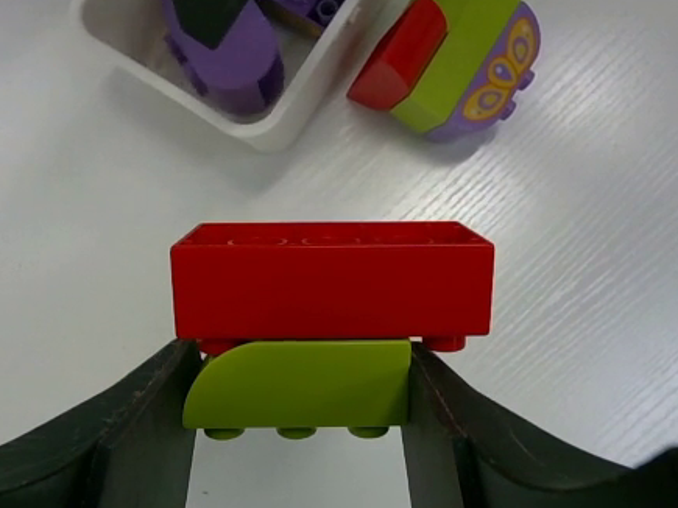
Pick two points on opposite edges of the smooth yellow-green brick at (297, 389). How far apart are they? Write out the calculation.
True size ≈ 4.4 cm
Edge pixels: (188, 391), (407, 388)
Apparent size = √((407 − 188)² + (391 − 388)²) = 219 px
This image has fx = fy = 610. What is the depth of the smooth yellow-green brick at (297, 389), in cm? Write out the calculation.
Distance from the camera = focal length × true size ÷ apparent size = 610 × 4.4 ÷ 219 = 12.3 cm
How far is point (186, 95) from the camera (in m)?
0.238
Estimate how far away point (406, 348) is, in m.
0.122
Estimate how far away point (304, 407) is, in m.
0.123
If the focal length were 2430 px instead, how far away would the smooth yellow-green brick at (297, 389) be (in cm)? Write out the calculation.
Distance from the camera = focal length × true size ÷ apparent size = 2430 × 4.4 ÷ 219 = 48.8 cm
